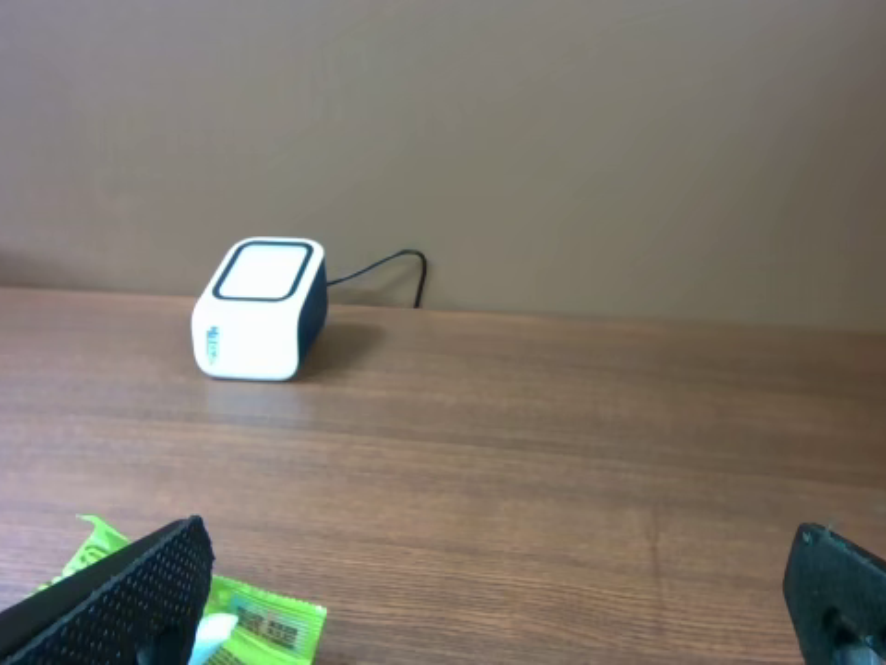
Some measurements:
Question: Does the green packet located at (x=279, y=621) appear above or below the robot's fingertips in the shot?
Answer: below

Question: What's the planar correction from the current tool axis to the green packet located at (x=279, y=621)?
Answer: left: 0.104 m / down: 0.169 m

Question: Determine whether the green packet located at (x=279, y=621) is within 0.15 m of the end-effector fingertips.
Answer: no

